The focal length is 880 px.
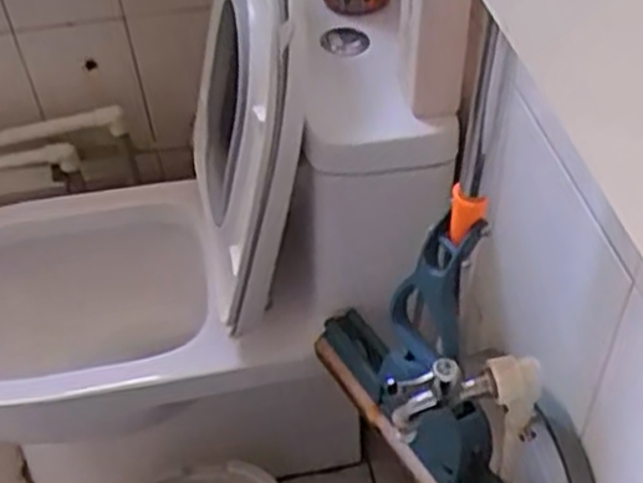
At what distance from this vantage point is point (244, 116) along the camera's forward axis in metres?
0.947

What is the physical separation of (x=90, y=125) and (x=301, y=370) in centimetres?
76.6

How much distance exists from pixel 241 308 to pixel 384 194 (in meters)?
0.248

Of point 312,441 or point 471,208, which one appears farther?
point 312,441

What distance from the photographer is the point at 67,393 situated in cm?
113.1

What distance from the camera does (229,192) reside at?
1.035 m

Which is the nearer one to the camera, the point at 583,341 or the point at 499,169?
the point at 499,169

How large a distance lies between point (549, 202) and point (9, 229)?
3.236 feet

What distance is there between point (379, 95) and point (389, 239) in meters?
0.169

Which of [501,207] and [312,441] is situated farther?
[312,441]

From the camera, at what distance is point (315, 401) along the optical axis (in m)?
1.214

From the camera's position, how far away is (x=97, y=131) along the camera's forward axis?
5.584 feet

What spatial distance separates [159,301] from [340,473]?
1.352 ft

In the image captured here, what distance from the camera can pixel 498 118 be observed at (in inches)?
24.52

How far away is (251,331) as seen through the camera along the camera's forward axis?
3.657 feet

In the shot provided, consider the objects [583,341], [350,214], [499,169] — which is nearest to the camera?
[499,169]

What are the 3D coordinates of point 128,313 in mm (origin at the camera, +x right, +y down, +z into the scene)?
(-313, 118, 1465)

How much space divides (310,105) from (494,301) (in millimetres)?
276

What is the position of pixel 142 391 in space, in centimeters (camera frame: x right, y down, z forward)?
(-22.9, 19.3, 114.5)

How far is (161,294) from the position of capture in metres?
1.443

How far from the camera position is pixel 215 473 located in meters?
1.278

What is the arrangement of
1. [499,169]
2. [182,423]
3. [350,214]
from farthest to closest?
[182,423]
[350,214]
[499,169]

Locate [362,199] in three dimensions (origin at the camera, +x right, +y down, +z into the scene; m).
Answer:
(0.046, -0.045, 0.967)
